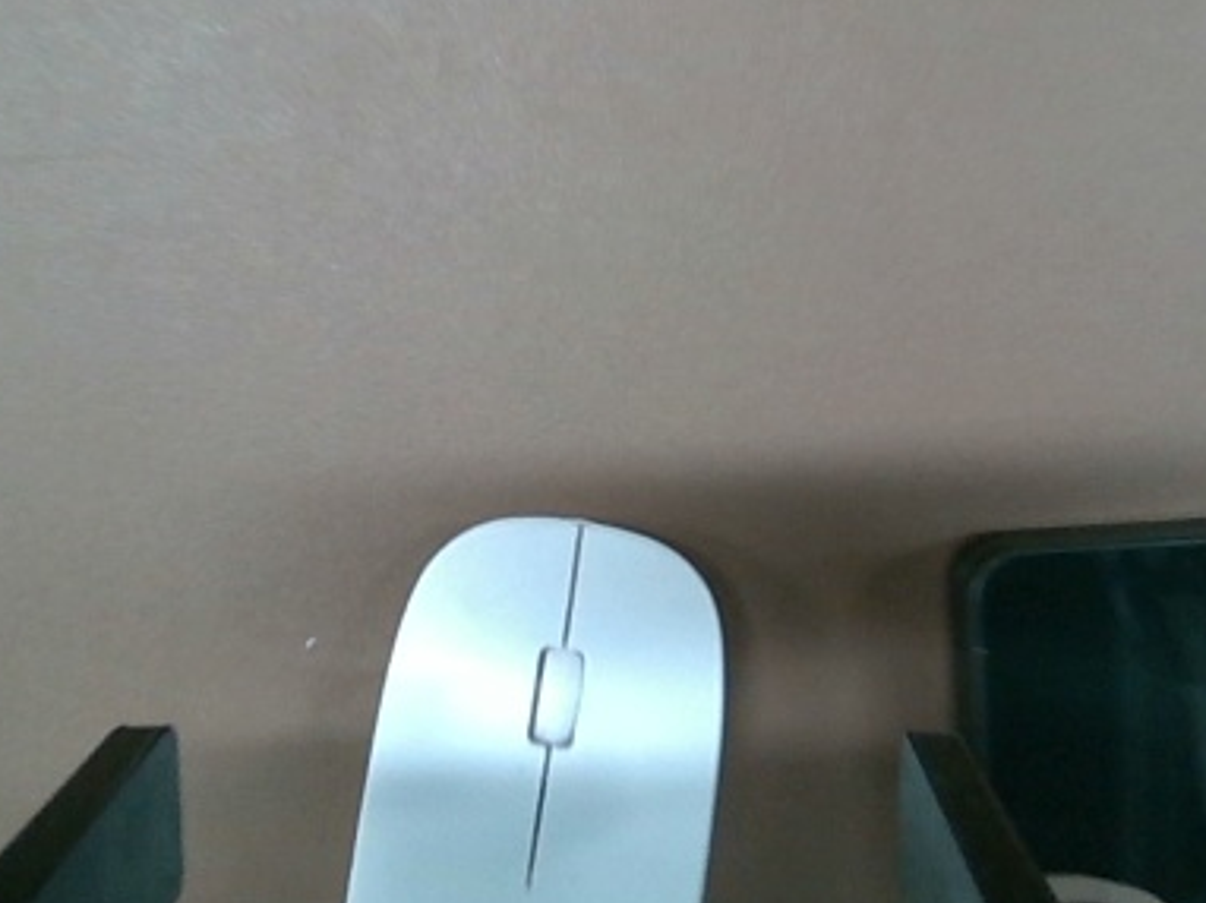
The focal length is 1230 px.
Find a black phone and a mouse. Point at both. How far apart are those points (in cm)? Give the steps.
Black phone: at (1166, 677), depth ≈ 20.8 cm
Mouse: at (535, 822), depth ≈ 19.6 cm
Gap in the image plane ≈ 10.9 cm
Depth gap = 20.8 − 19.6 = 1.2 cm
Straight-line distance = √(gap in the image plane² + depth gap²) = √(10.9² + 1.2²) = 11.0 cm
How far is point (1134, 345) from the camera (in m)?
0.221
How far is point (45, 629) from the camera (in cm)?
21.5
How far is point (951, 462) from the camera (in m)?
0.220
